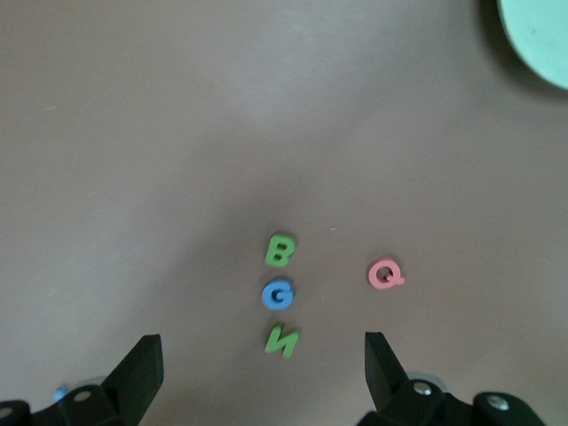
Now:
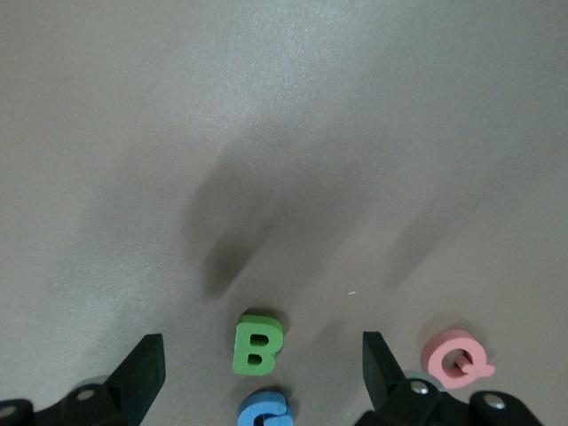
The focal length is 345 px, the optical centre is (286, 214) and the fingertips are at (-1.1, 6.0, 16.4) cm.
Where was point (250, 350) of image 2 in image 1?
[276, 252]
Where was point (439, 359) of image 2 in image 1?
[375, 272]
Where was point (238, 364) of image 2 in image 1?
[268, 259]
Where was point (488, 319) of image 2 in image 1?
[404, 253]
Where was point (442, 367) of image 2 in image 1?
[376, 277]
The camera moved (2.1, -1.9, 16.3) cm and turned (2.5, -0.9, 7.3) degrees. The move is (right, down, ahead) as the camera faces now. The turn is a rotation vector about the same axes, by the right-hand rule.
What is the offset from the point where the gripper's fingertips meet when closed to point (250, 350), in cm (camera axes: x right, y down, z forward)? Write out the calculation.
In image 1: (276, 252)
Lens distortion: small
Corrected for the turn = (276, 252) rotated by (-2.5, 0.9, -7.3) degrees = (287, 268)
Parallax in y = 268 - 350 = -82 px
Pixels from centre = 268 - 214 = 54 px
Depth = (focal length * move down - pixels from centre * move ahead) / parallax = (345 * (-1.9) - 54 * 16.3) / (-82) = (-655.5 - 880.2) / (-82) = -1535.7 / (-82) = 18.7 cm
Right of the camera = (x - centre x) * depth / focal length = (250 - 286) * 18.7 / 345 = -2.0 cm
Down from the camera = (y - centre y) * depth / focal length = (350 - 214) * 18.7 / 345 = 7.4 cm
From the fingertips = (right, down, depth) - fingertips = (-2.0, 7.4, 18.7) - (-1.1, 6.0, 16.4) = (-0.9, 1.4, 2.3) cm
Between the fingers? no
